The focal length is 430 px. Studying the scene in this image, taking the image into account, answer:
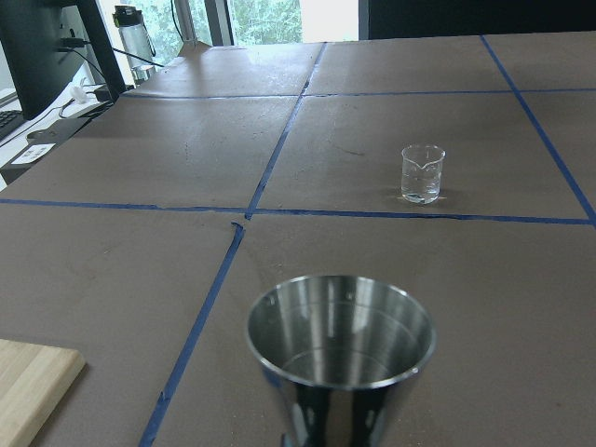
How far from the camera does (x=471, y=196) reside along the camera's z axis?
21.06 inches

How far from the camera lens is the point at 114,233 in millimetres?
539

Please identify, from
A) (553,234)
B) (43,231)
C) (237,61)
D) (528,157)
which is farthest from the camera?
(237,61)

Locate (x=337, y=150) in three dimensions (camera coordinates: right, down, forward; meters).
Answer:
(0.060, -0.116, 0.662)

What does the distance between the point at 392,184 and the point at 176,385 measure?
1.190ft

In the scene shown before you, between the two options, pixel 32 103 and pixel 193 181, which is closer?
pixel 193 181

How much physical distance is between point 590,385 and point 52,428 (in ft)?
1.36

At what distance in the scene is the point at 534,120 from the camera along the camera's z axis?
684 millimetres

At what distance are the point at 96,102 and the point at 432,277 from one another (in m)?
1.11

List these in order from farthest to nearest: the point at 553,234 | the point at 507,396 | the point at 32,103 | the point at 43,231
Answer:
the point at 32,103
the point at 43,231
the point at 553,234
the point at 507,396

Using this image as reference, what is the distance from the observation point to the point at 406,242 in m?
0.48

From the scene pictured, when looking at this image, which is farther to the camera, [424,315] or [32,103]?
[32,103]

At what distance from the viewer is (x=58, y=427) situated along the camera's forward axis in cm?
33.5

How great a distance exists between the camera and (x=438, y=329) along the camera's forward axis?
1.246ft

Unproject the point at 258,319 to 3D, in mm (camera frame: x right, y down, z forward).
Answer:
(-20, 47, 217)

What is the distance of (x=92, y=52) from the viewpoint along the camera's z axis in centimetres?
103.6

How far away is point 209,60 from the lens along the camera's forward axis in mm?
1125

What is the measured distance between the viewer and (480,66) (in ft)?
2.97

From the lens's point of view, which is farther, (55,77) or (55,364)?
(55,77)

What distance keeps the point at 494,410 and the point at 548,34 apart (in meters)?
1.05

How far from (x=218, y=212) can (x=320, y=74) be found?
53.5 centimetres

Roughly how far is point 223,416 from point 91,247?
0.29 meters

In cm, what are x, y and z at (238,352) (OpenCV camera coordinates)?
(-5.2, 11.1, 37.8)
